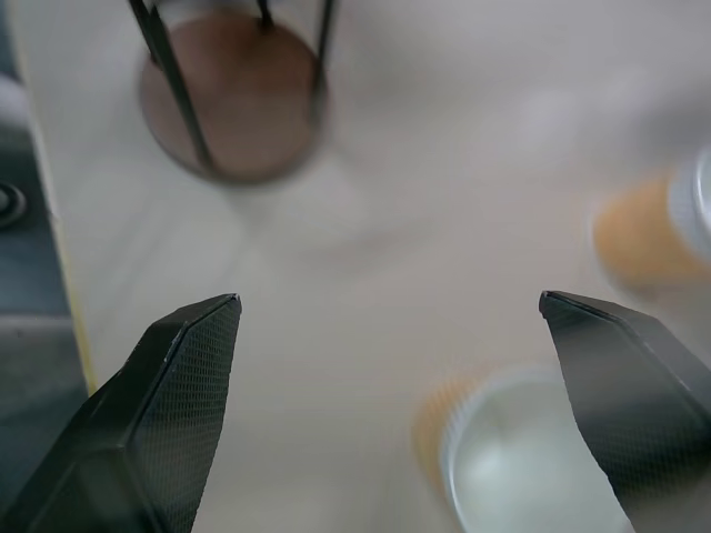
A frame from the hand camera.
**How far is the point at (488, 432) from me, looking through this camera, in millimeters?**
Roughly 238 millimeters.

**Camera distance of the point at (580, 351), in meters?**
Roughly 0.086 meters from the viewpoint.

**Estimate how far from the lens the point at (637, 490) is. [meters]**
Depth: 0.070 meters.

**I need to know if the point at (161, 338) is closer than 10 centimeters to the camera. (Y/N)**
Y

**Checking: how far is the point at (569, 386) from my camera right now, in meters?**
It's about 0.090 meters away.

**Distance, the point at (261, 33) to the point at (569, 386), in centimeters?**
Around 25.4 centimeters, point to point.

